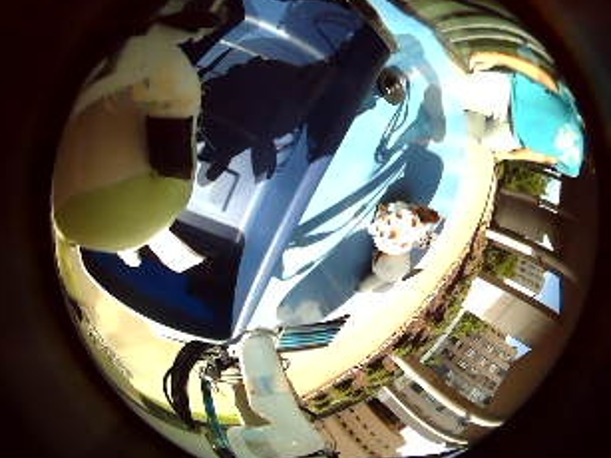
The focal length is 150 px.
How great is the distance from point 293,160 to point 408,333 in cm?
598.6

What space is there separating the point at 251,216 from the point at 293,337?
0.41 metres

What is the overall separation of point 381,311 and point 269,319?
103.39 inches

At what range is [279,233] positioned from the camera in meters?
0.11

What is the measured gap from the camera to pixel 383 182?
0.25 m

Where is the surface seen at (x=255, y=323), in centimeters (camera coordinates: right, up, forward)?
(-10.3, -19.3, 27.7)

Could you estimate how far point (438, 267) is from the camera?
266.1cm

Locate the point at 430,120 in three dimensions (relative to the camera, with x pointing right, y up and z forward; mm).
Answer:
(312, 265, 233)

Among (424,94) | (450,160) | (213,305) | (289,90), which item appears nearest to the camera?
(289,90)

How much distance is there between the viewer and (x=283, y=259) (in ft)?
0.78

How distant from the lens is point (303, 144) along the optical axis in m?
0.13

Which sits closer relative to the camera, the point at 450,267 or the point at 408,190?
the point at 408,190

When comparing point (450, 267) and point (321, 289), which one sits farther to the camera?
point (450, 267)

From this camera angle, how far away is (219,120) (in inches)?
5.13

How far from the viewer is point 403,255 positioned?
9.76 inches

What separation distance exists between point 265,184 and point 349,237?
0.17 m

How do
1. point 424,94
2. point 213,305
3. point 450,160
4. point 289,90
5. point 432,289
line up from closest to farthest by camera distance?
point 289,90 → point 213,305 → point 424,94 → point 450,160 → point 432,289

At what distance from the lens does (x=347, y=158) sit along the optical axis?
0.21 meters

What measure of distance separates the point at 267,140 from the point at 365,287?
313 millimetres

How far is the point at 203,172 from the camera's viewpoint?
0.488 ft

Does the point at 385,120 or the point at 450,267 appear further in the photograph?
the point at 450,267

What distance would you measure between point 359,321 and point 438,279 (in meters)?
3.02

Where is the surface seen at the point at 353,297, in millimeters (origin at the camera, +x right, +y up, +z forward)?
(115, -175, 353)
